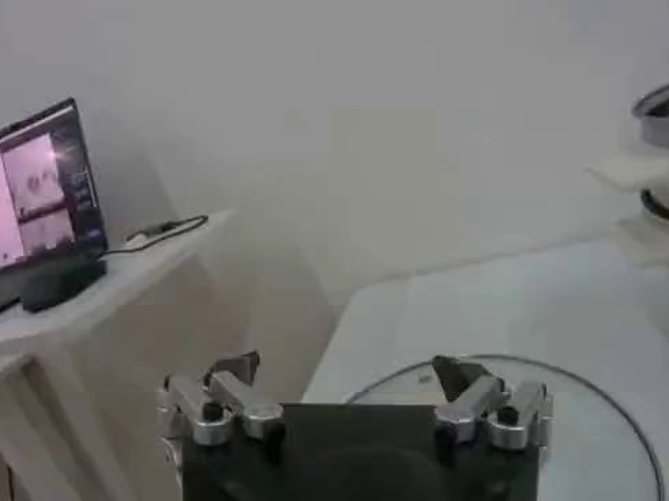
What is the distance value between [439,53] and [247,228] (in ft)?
1.452

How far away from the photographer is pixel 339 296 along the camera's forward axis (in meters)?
0.837

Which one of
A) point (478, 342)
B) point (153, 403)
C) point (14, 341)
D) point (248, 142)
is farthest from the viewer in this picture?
point (153, 403)

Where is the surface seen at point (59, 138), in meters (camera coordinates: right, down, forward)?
(-0.464, -0.190, 0.744)

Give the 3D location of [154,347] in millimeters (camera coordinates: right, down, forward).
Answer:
(-423, 229, 1045)

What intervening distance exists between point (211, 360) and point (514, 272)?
676 millimetres

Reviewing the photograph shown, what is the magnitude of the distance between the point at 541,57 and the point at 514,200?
0.198 meters

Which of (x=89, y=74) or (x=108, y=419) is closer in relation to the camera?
(x=89, y=74)

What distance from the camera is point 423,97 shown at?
66.1 centimetres

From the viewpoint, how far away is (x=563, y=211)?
0.662 meters

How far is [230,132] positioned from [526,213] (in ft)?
1.648

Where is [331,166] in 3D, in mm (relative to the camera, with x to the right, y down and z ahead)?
(-5, -139, 747)

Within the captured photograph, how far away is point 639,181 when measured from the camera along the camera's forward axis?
30.0 centimetres

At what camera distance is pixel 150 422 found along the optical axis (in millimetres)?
1161

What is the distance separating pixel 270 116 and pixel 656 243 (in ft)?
1.902

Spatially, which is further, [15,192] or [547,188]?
[15,192]

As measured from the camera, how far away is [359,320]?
2.228 ft

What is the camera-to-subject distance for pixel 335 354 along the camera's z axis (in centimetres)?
61.1

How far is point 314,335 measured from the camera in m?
0.890

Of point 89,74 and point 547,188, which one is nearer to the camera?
point 547,188

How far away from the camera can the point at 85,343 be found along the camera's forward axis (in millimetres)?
1116

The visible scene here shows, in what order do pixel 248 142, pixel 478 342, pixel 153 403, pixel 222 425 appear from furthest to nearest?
pixel 153 403, pixel 248 142, pixel 478 342, pixel 222 425

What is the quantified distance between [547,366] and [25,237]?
852 mm
